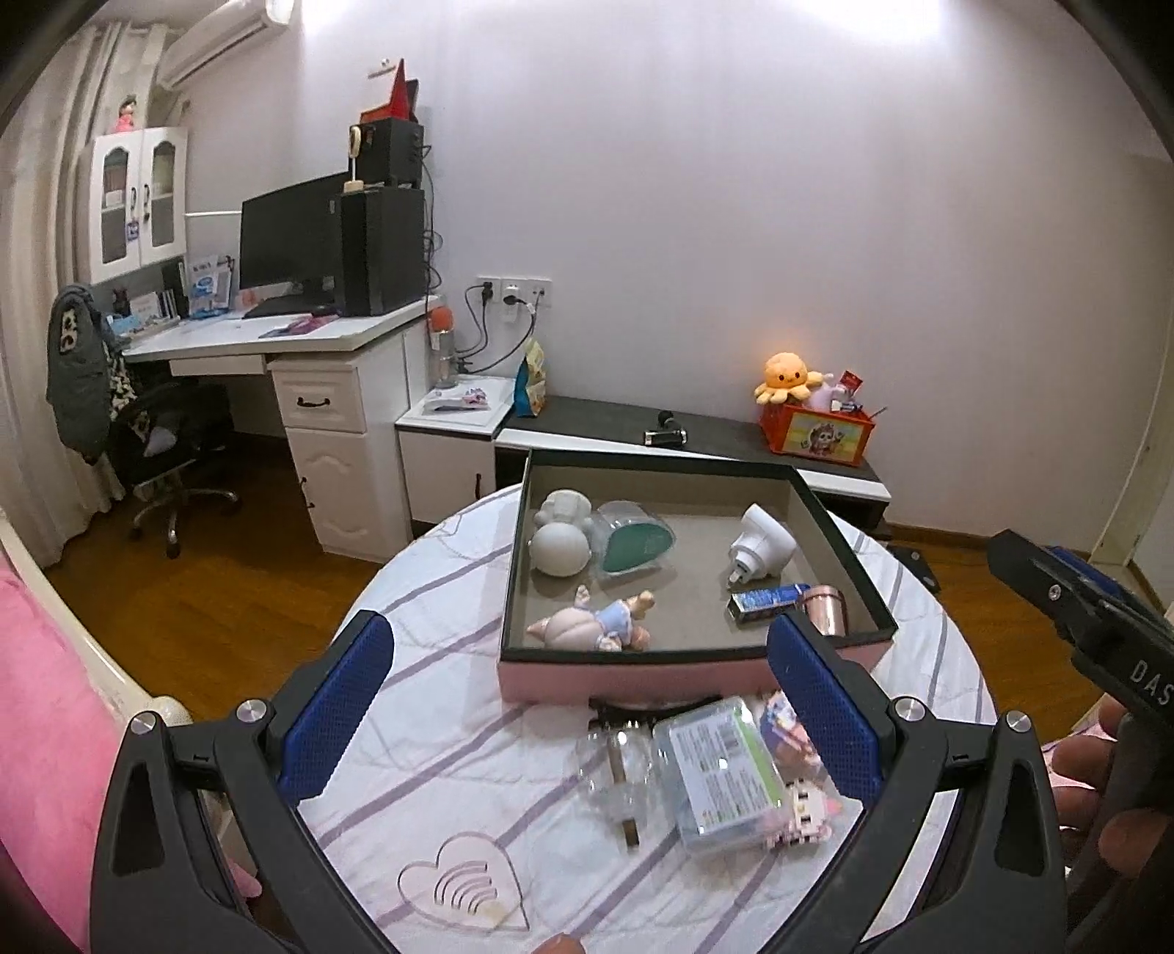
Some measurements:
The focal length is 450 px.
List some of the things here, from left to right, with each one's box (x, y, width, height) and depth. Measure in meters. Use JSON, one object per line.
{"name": "black computer monitor", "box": [239, 172, 110, 145], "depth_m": 1.129}
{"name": "pink black box", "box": [498, 451, 399, 253], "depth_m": 0.244}
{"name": "baby doll figurine", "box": [526, 585, 129, 67], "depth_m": 0.293}
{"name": "white round figurine", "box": [529, 522, 62, 56], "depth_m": 0.347}
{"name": "clear plastic box", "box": [589, 500, 87, 78], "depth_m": 0.352}
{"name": "clear plastic box", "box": [653, 697, 142, 158], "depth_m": 0.186}
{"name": "blue small box", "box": [727, 583, 83, 42], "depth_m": 0.325}
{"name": "orange octopus plush", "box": [754, 352, 70, 53], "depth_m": 1.177}
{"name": "rose gold cylinder", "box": [801, 585, 48, 51], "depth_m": 0.291}

